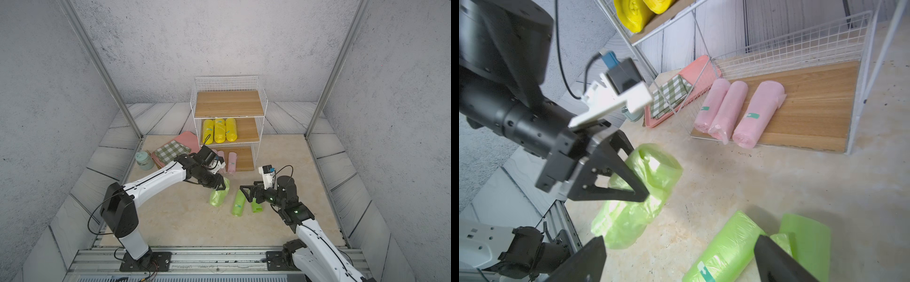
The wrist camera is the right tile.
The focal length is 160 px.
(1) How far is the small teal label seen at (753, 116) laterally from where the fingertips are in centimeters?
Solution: 13 centimeters right
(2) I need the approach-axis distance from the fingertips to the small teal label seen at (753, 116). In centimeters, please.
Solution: About 22 centimeters
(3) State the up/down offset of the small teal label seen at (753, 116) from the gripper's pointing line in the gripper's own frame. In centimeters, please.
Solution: 1 centimeter up
